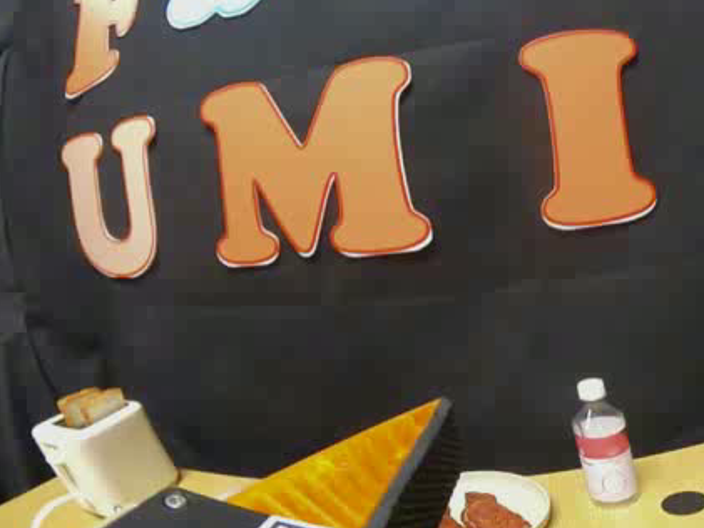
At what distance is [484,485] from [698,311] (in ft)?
1.27

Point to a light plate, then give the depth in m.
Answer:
[534,503], 0.552 m

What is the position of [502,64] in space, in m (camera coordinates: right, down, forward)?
(0.186, -0.302, 0.658)

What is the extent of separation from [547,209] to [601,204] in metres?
0.07

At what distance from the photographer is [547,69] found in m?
0.64

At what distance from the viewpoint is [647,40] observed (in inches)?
23.12

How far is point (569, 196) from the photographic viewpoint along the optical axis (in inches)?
25.61

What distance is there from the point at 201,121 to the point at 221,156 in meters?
0.08

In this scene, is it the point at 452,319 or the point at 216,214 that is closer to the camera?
the point at 452,319

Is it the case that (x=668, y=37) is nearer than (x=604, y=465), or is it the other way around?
(x=604, y=465)

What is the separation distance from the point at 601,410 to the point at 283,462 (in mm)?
554

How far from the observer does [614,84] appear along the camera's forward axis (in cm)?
60.9

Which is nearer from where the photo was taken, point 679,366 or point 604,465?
point 604,465

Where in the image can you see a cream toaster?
[101, 453]

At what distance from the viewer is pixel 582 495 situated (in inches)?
21.91

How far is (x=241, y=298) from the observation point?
83.8 cm

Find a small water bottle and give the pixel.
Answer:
(602,446)

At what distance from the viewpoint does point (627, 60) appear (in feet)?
1.97

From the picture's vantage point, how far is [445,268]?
2.359 feet

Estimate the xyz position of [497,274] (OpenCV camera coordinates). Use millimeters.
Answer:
(188, 17, 697)
